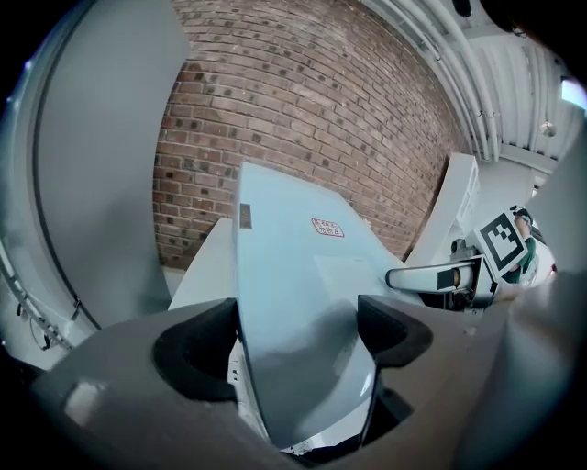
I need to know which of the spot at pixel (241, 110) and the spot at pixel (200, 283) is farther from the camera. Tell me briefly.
I'd go with the spot at pixel (241, 110).
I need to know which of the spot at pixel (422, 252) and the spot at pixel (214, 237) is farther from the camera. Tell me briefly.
I'd go with the spot at pixel (422, 252).
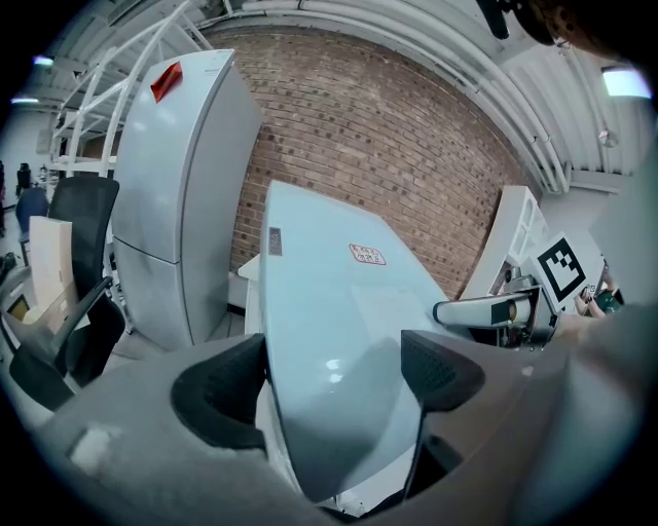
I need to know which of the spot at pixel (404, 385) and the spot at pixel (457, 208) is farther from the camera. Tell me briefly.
I'd go with the spot at pixel (457, 208).
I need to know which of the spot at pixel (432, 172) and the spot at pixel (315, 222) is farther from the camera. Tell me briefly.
I'd go with the spot at pixel (432, 172).
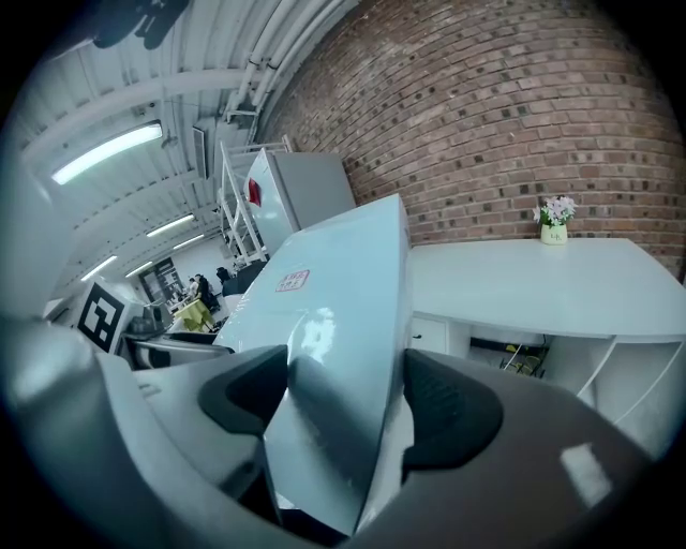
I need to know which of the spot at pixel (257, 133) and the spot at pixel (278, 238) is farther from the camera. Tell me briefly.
I'd go with the spot at pixel (257, 133).
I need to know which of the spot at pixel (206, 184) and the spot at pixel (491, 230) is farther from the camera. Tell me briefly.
I'd go with the spot at pixel (206, 184).
